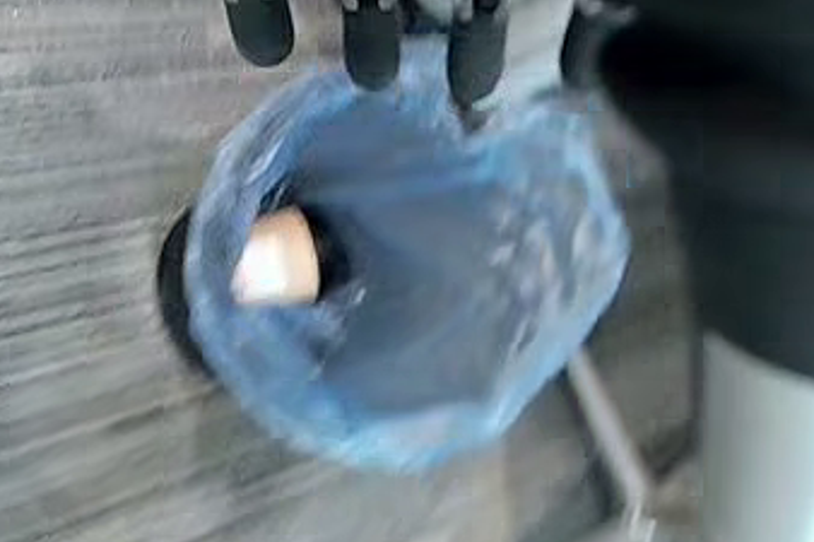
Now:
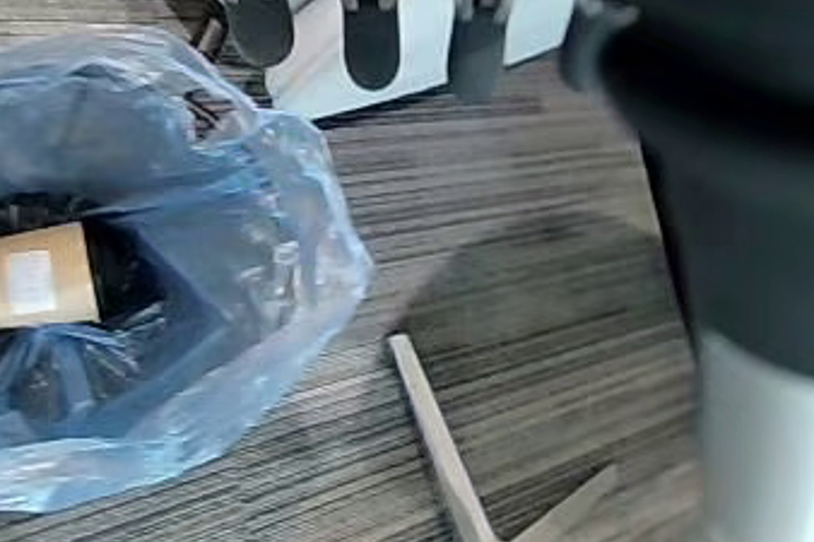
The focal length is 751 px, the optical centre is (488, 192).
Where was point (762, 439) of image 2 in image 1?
on the gripper
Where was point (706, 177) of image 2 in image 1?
on the gripper
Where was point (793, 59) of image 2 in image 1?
on the gripper
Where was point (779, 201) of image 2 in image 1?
on the gripper
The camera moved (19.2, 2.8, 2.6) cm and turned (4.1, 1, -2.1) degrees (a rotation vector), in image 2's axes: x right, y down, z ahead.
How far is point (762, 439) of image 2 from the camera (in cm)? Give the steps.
In image 1: it moves with the camera, so can't triangulate
Estimated depth ≈ 7.7 cm
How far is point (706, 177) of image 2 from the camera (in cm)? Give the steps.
In image 1: it moves with the camera, so can't triangulate
Estimated depth ≈ 6.5 cm
